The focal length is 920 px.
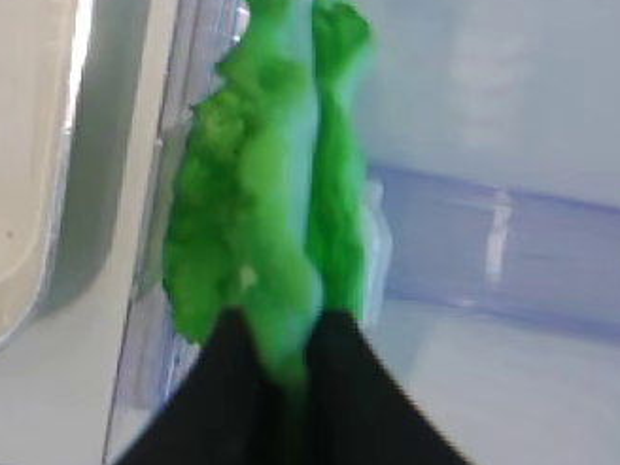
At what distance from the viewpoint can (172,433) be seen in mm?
87

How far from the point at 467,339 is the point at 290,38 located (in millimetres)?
135

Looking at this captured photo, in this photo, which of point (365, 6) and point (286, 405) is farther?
point (365, 6)

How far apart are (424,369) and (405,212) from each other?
0.136 ft

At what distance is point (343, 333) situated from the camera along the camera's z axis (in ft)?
0.363

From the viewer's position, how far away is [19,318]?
215mm

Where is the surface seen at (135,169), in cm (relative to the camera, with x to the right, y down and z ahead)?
(-4.4, -1.6, 23.0)

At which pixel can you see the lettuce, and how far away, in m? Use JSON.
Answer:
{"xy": [273, 165], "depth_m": 0.110}

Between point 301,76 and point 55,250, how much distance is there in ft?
0.380

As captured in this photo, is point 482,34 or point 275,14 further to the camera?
point 482,34

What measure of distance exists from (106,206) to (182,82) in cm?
3.8

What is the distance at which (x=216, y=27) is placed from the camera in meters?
0.220

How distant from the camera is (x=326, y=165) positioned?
0.437 feet

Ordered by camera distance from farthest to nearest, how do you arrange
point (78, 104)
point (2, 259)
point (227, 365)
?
point (2, 259), point (78, 104), point (227, 365)

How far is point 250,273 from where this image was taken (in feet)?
0.360

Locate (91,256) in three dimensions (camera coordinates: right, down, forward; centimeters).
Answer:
(-5.6, 0.6, 23.7)

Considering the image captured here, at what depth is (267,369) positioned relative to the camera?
10.6 cm

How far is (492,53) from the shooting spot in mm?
218
